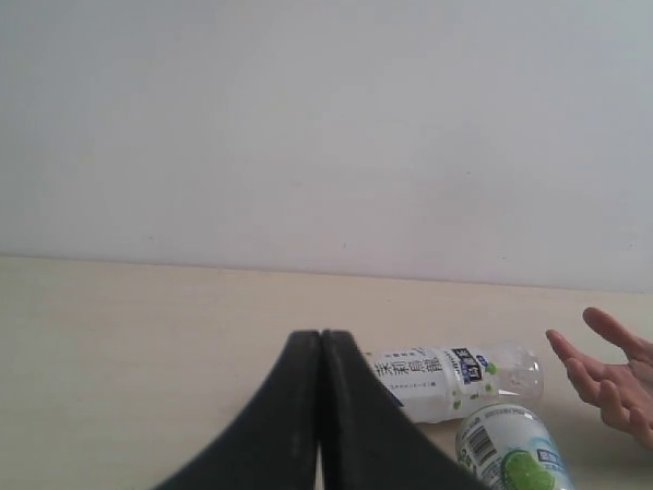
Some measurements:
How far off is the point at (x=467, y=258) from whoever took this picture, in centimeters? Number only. 78.5
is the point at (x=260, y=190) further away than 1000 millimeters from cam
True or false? False
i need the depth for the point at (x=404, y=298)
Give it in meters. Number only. 0.717
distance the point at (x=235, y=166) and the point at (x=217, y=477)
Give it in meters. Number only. 0.599
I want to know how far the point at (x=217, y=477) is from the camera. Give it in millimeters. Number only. 65
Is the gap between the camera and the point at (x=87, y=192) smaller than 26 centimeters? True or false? False
